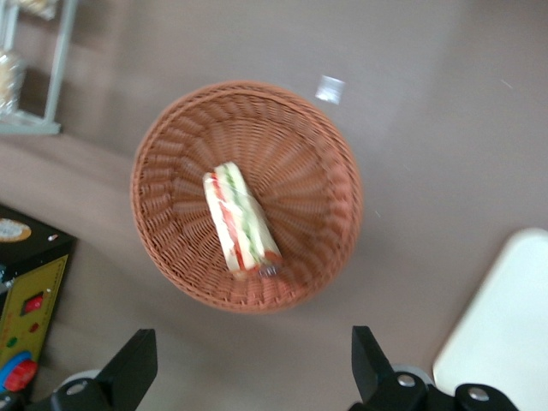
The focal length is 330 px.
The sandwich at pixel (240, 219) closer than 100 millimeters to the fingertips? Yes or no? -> no
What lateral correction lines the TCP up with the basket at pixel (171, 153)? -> left by 0.125 meters
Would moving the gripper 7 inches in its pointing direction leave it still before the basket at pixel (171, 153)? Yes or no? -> yes
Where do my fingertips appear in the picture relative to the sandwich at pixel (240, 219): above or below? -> below
